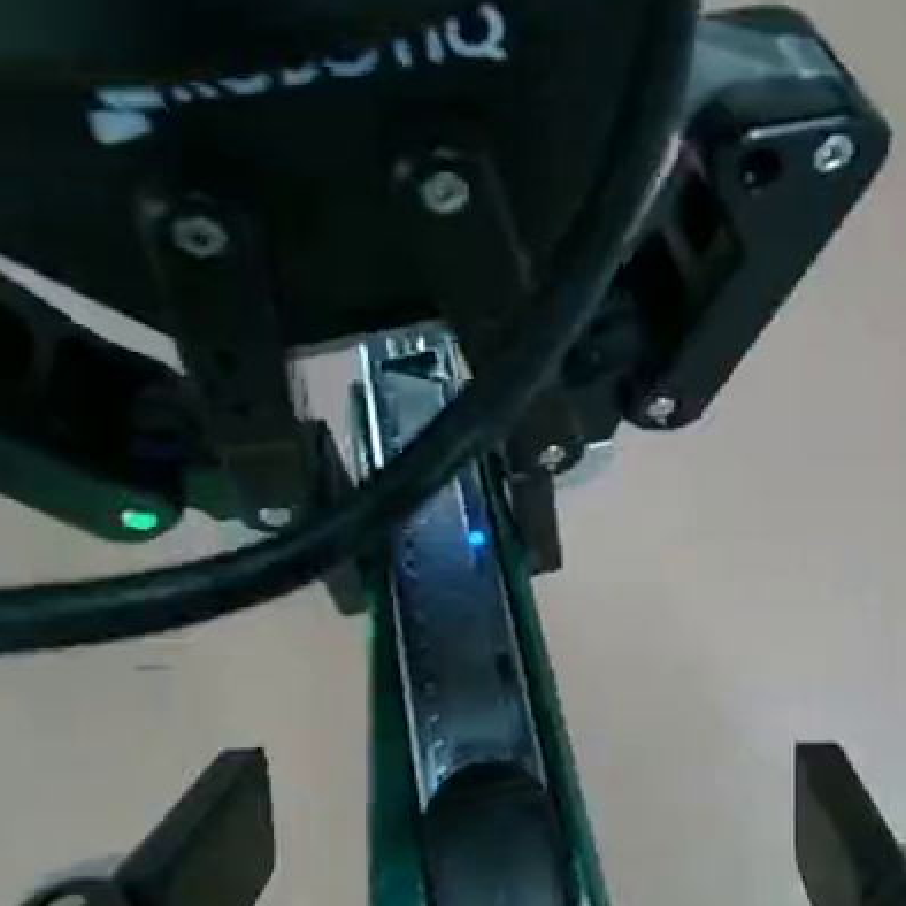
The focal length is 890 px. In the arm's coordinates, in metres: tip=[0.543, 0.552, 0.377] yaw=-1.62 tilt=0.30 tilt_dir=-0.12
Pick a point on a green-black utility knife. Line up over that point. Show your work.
Green-black utility knife: pixel (461, 654)
Spot straight below the gripper: (540, 750)
Error right in the picture ≈ -0.012 m
Error up in the picture ≈ 0.017 m
Picture right, in the arm's axes = (cos(yaw), sin(yaw)) = (cos(-1.62), sin(-1.62)) = (-0.049, -0.999)
Picture up, in the arm's axes = (-sin(yaw), cos(yaw)) = (0.999, -0.049)
Move = error right × picture right + error up × picture up = -0.012 × (-0.049, -0.999) + 0.017 × (0.999, -0.049) = (0.018, 0.011) m
Goal = tip + move = (0.543, 0.552) + (0.018, 0.011) = (0.561, 0.563) m
Length of the move = √(0.018² + 0.011²) = 0.021 m
Lined up to begin with (within 0.02 m)? 0.021 ≥ 0.02, so no
